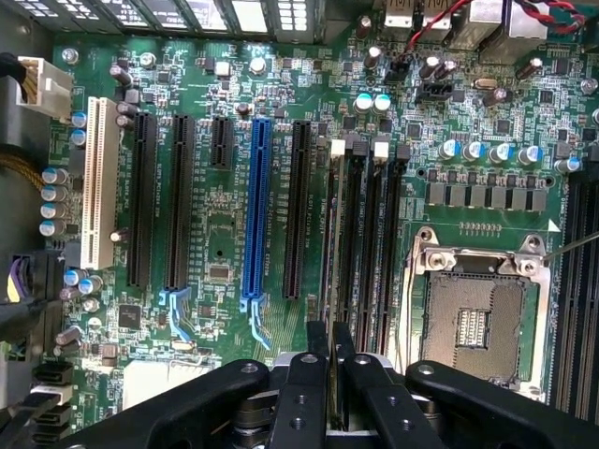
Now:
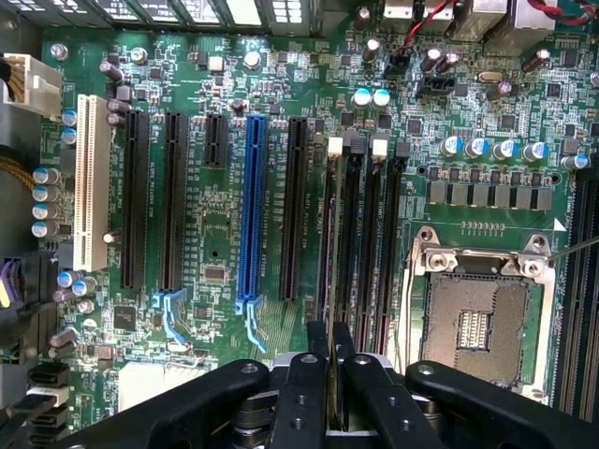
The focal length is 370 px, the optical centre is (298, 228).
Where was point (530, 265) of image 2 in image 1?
[525, 264]
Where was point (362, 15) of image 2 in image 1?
[364, 24]
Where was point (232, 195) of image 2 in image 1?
[237, 195]
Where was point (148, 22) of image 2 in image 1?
[157, 29]
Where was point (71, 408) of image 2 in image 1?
[74, 407]
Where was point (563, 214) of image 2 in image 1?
[557, 215]
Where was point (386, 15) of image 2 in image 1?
[386, 24]
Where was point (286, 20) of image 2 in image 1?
[292, 27]
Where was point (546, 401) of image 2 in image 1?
[543, 398]
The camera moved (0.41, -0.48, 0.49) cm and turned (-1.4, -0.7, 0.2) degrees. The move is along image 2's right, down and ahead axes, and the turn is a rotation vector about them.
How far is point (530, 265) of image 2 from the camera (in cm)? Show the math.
In image 1: (525, 264)
Lens distortion: small
Corrected for the turn = (525, 264) rotated by (1.4, 0.7, -0.2) degrees = (531, 254)
Shift in y = 254 - 265 = -11 px
Pixels from centre = 254 - 228 = 26 px
Depth = (focal length × move down - pixels from centre × move ahead) / shift = (370 × (-0.48) - 26 × 0.49) / (-11) = (-177.6 - 12.74) / (-11) = -190.34 / (-11) = 17.3 cm
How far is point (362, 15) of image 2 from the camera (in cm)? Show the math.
In image 1: (364, 24)
Lens distortion: small
Corrected for the turn = (364, 24) rotated by (1.4, 0.7, -0.2) degrees = (369, 11)
Shift in x = 369 - 362 = 7 px, too small to triangulate
Depth ≈ 17.1 cm
